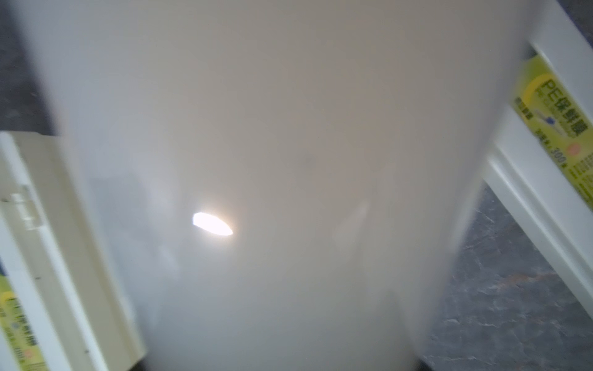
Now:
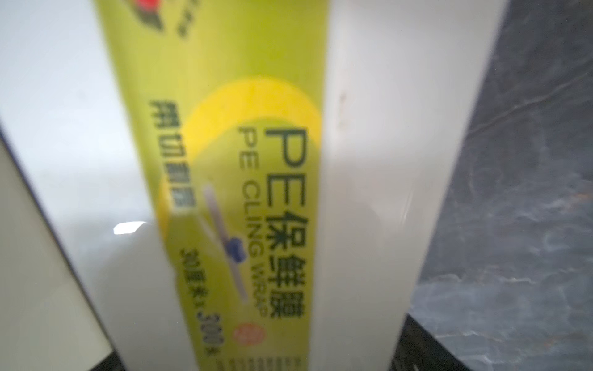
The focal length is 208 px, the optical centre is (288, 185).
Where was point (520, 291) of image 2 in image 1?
[491, 331]
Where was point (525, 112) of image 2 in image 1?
[468, 250]
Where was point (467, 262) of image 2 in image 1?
[460, 313]
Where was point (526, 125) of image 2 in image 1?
[470, 255]
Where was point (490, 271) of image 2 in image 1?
[473, 319]
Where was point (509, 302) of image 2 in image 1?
[487, 338]
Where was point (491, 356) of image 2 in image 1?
out of view
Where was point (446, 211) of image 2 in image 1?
[445, 287]
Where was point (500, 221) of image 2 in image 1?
[471, 293]
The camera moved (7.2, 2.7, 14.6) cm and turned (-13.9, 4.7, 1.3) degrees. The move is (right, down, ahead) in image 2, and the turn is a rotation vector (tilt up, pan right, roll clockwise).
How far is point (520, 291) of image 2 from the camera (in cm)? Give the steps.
Match in image 1: (491, 331)
Lens distortion: small, but non-square pixels can throw off triangulation
Depth by eye ≈ 10.1 cm
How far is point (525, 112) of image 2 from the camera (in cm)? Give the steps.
Match in image 1: (468, 250)
Lens distortion: small
Without the rotation = (468, 250) rotated by (13.9, -4.7, -1.3) degrees = (435, 192)
Parallax in x = 435 − 525 = -90 px
Pixels from centre = 435 − 288 = 147 px
Depth = (focal length × move right − pixels from centre × move ahead) ÷ parallax = (208 × 7.2 − 147 × 14.6) ÷ (-90) = (1497.6 − 2146.2) ÷ (-90) = -648.6 ÷ (-90) = 7.2 cm
